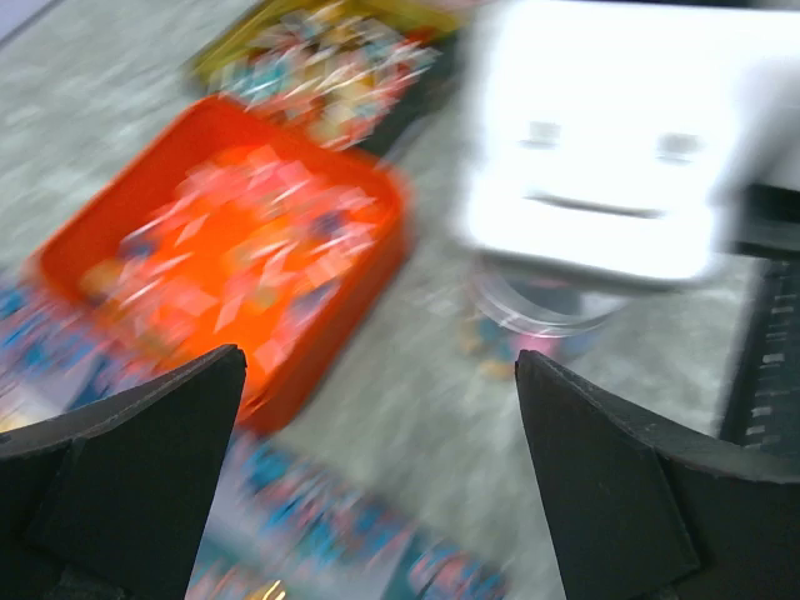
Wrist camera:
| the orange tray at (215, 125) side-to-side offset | left 5 in |
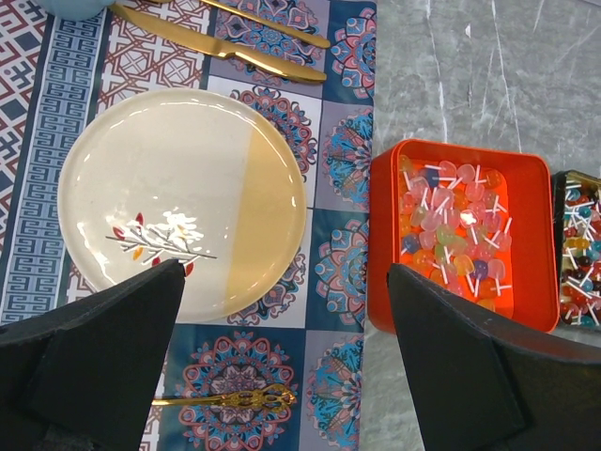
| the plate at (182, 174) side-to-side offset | left 4 in |
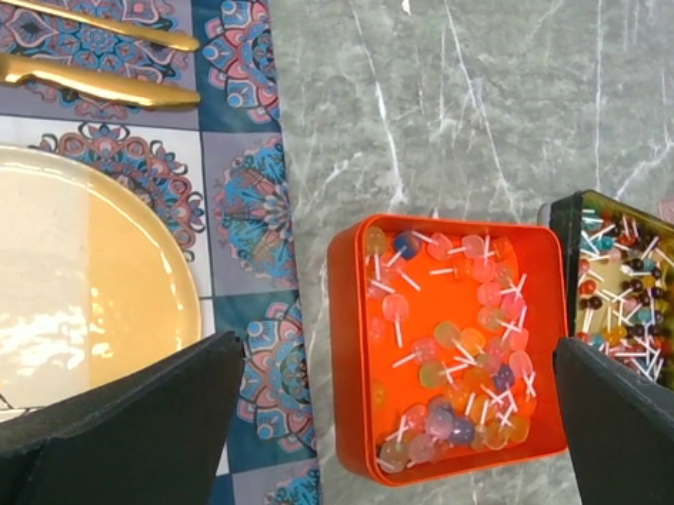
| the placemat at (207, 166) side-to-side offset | left 6 in |
